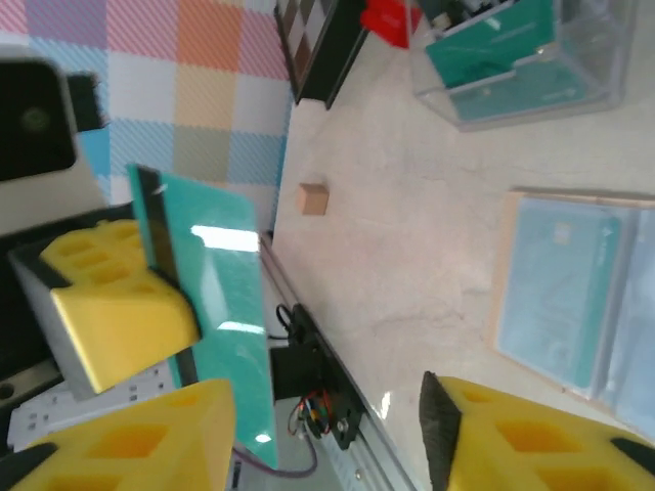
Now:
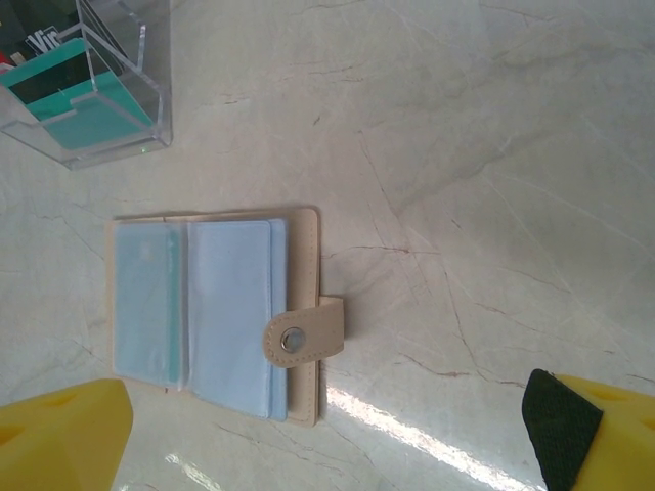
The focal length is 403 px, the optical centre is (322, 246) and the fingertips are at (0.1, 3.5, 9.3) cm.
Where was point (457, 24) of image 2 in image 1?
out of view
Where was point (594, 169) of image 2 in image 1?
out of view
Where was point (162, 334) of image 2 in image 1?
[573, 330]
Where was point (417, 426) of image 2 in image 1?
out of view
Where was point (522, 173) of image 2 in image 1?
out of view
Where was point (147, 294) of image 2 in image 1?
[558, 281]
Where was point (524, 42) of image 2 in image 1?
out of view
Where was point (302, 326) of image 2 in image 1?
out of view
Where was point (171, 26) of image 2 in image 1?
out of view
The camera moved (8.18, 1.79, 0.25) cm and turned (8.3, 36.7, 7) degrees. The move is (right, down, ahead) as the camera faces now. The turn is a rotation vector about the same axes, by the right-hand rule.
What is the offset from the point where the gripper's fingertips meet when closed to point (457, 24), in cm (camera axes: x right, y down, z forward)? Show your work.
In image 1: out of view, so can't triangulate
Depth by eye ≈ 16.1 cm
Right of the camera ≈ 5.5 cm
Down from the camera ≈ -9.0 cm
Offset = (right, down, depth) − fingertips = (5.5, -9.0, 16.1) − (0.1, 3.5, 9.3) = (5.4, -12.5, 6.8) cm
Is that point where the fingertips would close? no
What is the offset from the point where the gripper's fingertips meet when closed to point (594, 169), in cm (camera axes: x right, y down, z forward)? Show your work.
In image 1: out of view, so can't triangulate
Depth by eye ≈ 13.9 cm
Right of the camera = (x − centre x) × depth / focal length = (594 − 322) × 13.9 / 403 = 9.4 cm
Down from the camera = (y − centre y) × depth / focal length = (169 − 246) × 13.9 / 403 = -2.7 cm
Offset = (right, down, depth) − fingertips = (9.4, -2.7, 13.9) − (0.1, 3.5, 9.3) = (9.3, -6.2, 4.6) cm
Is that point where the fingertips would close? no
